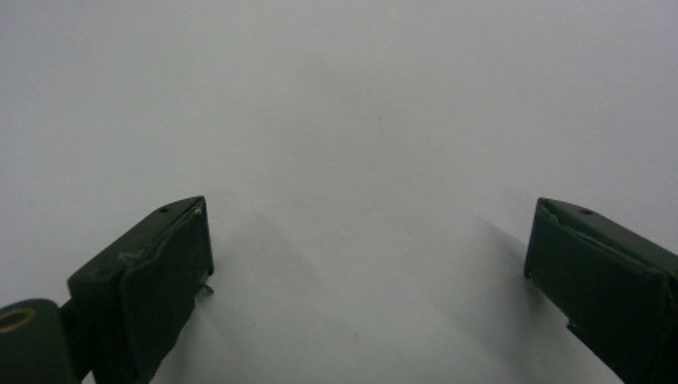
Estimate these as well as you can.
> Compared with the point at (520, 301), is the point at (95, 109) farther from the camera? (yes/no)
yes
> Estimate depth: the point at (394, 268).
The camera is 0.101 m from the point at (394, 268).
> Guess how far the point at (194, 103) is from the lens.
Roughly 0.127 m from the viewpoint.
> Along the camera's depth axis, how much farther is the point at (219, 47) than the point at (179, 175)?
Around 0.028 m deeper.
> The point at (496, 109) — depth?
Somewhere near 0.128 m.
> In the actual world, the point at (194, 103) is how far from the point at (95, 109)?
~0.036 m
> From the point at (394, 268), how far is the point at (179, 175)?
The distance is about 0.074 m.
